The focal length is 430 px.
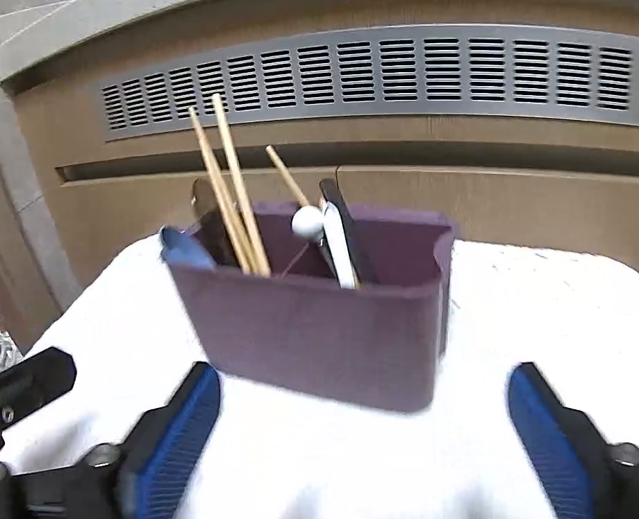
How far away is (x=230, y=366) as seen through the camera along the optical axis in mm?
299

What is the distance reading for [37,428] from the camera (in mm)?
277

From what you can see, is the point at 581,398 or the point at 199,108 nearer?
the point at 581,398

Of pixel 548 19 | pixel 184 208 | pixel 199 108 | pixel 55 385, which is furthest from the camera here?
pixel 184 208

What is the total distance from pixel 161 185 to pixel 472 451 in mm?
429

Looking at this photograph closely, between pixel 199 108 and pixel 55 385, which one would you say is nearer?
pixel 55 385

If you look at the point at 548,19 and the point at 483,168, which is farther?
the point at 483,168

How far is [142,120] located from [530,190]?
41.0cm

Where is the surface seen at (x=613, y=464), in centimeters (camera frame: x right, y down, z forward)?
(5.9, 4.4, 6.5)

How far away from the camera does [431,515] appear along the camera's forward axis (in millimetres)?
194

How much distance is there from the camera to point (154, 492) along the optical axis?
0.258 ft

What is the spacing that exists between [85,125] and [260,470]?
461 millimetres

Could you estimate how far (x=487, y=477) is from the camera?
0.206m

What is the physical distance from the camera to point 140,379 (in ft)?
1.039

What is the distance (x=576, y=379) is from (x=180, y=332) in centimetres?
31.8

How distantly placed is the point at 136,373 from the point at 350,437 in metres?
0.187

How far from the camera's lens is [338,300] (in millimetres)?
221

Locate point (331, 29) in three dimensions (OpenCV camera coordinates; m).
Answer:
(0.006, -0.194, 0.324)

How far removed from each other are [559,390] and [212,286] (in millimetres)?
234

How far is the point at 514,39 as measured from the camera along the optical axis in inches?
10.90

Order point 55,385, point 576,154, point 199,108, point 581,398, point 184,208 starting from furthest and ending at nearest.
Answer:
point 184,208 → point 199,108 → point 576,154 → point 581,398 → point 55,385

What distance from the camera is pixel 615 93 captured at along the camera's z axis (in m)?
0.266

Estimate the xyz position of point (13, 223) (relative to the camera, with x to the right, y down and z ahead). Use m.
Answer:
(-0.461, -0.049, 0.519)
